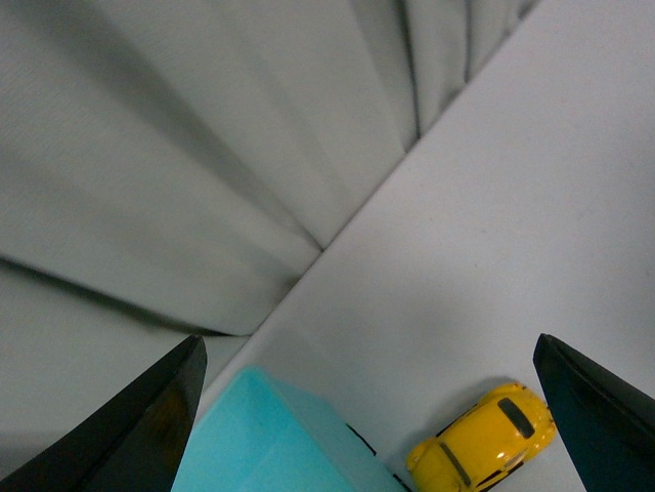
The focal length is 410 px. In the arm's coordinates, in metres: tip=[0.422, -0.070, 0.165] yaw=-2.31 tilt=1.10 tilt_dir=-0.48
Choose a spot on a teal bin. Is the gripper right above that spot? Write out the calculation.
Teal bin: pixel (271, 443)
Going straight down, the gripper lands at: (478, 427)
Gap right in the picture ~ -0.174 m
Gap up in the picture ~ -0.003 m
Picture right, in the arm's axes = (cos(yaw), sin(yaw)) = (cos(-2.31), sin(-2.31)) = (-0.674, -0.739)
Picture up, in the arm's axes = (-sin(yaw), cos(yaw)) = (0.739, -0.674)
Move = gap right * picture right + gap up * picture up = -0.174 * (-0.674, -0.739) + (-0.003) * (0.739, -0.674) = (0.115, 0.131) m
Goal = tip + move = (0.422, -0.070) + (0.115, 0.131) = (0.537, 0.061) m
Distance to move = sqrt(0.115**2 + 0.131**2) = 0.174 m
Lined up (within 0.02 m)? 0.174 >= 0.02, so no
